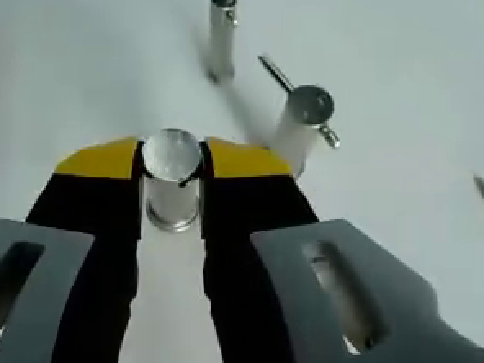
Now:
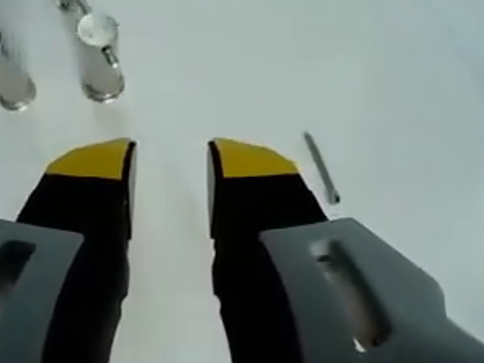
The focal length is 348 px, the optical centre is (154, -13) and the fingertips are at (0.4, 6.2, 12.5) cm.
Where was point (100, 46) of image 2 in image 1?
[316, 126]
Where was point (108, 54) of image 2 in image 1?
[325, 133]
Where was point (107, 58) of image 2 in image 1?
[324, 137]
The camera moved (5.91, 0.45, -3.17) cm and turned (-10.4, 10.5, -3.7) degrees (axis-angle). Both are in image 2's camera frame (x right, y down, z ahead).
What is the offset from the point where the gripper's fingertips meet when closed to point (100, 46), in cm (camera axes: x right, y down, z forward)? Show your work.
Match in image 1: (316, 126)
Lens distortion: too large to triangulate
Depth by eye ≈ 15.4 cm
Right of the camera = (x - centre x) * depth / focal length = (100 - 154) * 15.4 / 348 = -2.4 cm
Down from the camera = (y - centre y) * depth / focal length = (46 - (-13)) * 15.4 / 348 = 2.6 cm
From the fingertips = (right, down, depth) - fingertips = (-2.4, 2.6, 15.4) - (0.4, 6.2, 12.5) = (-2.8, -3.6, 2.9) cm
Between the fingers? no
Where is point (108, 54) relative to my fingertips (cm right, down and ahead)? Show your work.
Match in image 1: (325, 133)
Lens distortion: too large to triangulate
Depth by eye ≈ 15.6 cm
Right of the camera = (x - centre x) * depth / focal length = (108 - 154) * 15.6 / 348 = -2.1 cm
Down from the camera = (y - centre y) * depth / focal length = (54 - (-13)) * 15.6 / 348 = 3.0 cm
From the fingertips = (right, down, depth) - fingertips = (-2.1, 3.0, 15.6) - (0.4, 6.2, 12.5) = (-2.5, -3.2, 3.1) cm
Between the fingers? no
